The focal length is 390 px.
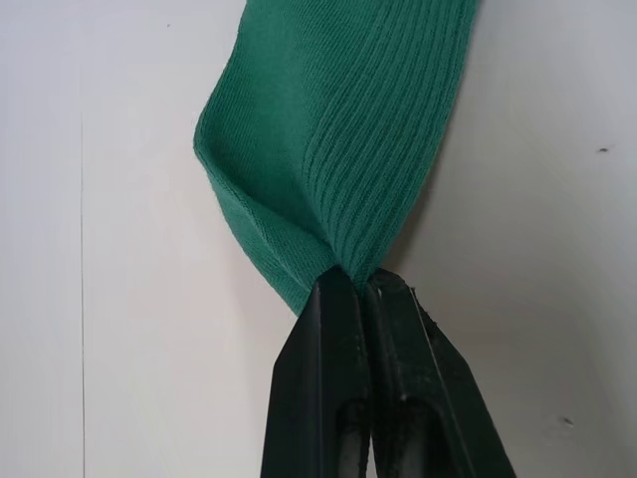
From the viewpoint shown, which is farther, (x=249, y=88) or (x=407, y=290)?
(x=249, y=88)

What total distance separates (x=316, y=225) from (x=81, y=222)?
0.693 feet

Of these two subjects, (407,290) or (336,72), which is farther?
(336,72)

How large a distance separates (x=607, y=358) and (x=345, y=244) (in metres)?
0.065

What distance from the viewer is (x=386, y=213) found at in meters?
0.089

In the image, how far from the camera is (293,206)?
0.333 ft

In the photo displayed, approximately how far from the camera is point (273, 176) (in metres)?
0.108

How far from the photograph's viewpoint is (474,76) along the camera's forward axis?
100 millimetres

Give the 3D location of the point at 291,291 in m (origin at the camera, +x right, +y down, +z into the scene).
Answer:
(-0.007, 0.013, 0.099)

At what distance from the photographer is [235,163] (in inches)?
4.48

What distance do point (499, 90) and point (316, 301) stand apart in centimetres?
7.4

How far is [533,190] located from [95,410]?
9.87 inches

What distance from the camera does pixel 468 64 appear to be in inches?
3.94

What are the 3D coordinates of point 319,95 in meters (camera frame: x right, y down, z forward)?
(0.000, -0.037, 0.102)

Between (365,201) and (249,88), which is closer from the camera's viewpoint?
(365,201)

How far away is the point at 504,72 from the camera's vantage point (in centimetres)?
10.1

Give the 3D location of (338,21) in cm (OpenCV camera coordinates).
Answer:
(0.6, -6.1, 10.9)

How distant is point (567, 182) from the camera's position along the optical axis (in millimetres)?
95

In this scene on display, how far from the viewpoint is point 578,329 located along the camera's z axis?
91 mm

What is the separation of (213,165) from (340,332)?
68 millimetres

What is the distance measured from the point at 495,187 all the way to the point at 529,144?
14 mm
